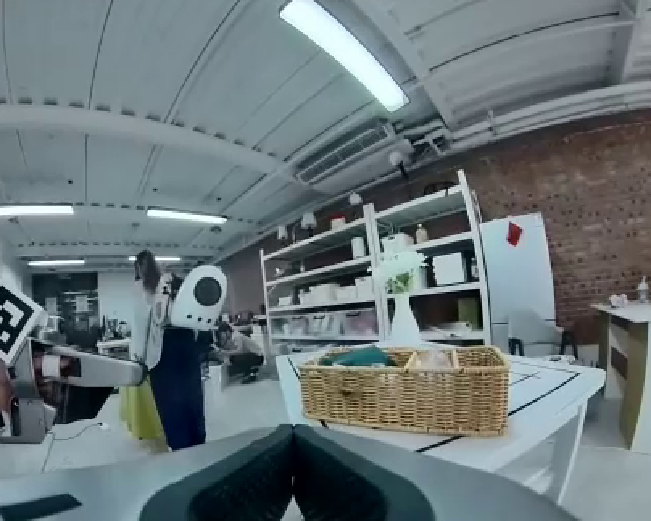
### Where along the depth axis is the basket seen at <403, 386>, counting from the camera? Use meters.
Roughly 0.283 m.

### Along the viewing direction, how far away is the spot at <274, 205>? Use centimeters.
Approximately 426.9 cm.

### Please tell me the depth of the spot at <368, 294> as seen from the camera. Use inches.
Roughly 104.4 in.

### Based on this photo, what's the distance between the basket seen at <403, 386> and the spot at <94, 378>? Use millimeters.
359 mm or so.

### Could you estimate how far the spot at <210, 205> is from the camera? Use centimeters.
Roughly 384.8 cm.

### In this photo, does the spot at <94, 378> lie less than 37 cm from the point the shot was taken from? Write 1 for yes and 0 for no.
1

